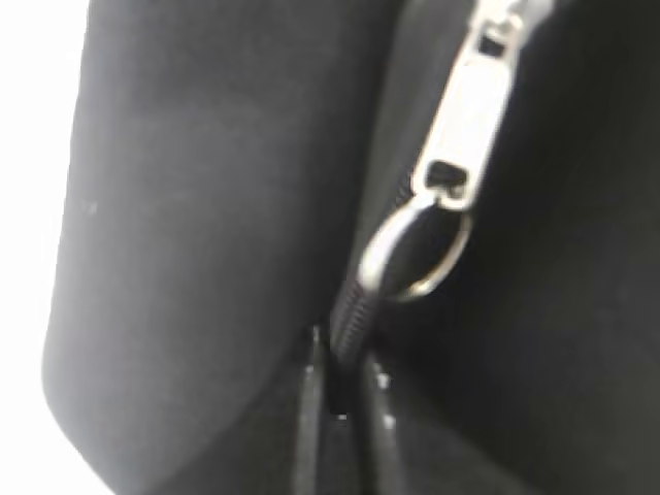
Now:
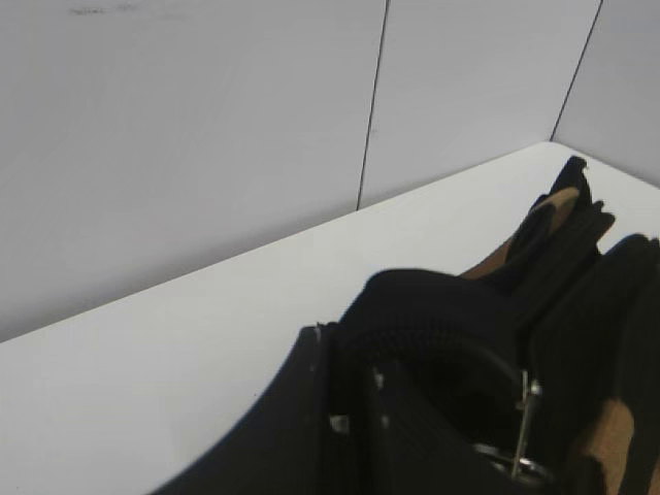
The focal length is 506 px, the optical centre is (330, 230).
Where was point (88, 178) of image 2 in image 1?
out of view
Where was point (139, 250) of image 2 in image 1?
out of view
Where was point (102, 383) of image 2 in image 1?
out of view
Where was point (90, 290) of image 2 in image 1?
out of view
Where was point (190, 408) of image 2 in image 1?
out of view
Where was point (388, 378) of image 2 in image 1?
on the gripper
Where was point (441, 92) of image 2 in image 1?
out of view
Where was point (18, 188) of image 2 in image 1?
out of view
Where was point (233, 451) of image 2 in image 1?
on the gripper
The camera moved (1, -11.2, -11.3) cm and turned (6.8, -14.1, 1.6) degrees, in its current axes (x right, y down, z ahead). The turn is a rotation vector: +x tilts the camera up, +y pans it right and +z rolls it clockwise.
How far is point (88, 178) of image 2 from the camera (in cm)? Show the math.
Match in image 1: out of view, so can't triangulate
Depth: about 38.1 cm
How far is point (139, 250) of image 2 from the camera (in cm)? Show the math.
Match in image 1: out of view, so can't triangulate
Depth: about 44.2 cm
